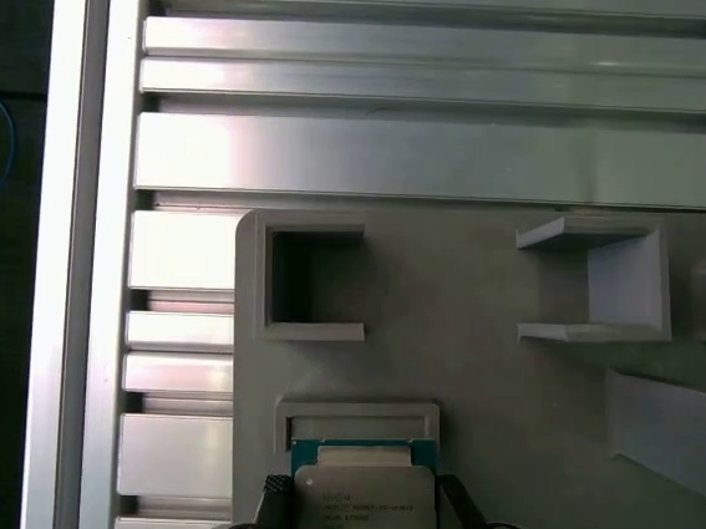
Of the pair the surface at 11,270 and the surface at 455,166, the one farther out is the surface at 11,270.
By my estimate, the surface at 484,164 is 0.197 m from the camera.
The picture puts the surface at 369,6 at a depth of 0.203 m.
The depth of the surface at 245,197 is 0.196 m.
